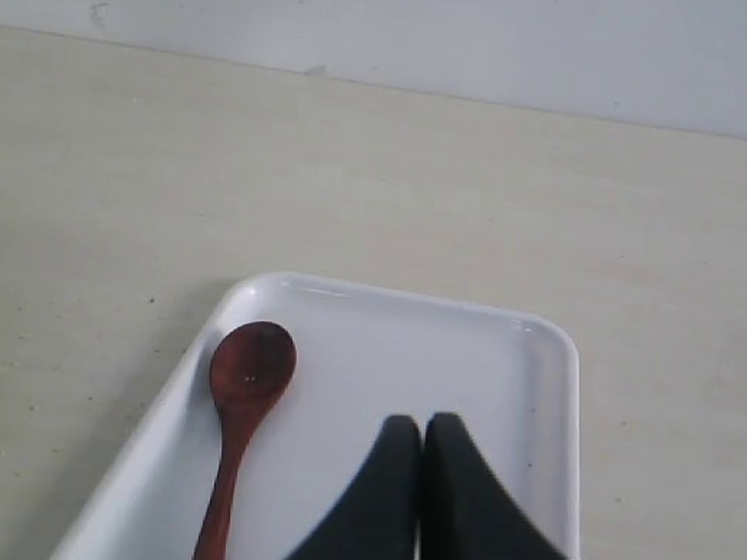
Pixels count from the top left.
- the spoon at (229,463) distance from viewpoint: 325 mm
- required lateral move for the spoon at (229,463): Left
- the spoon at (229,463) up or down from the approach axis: Down
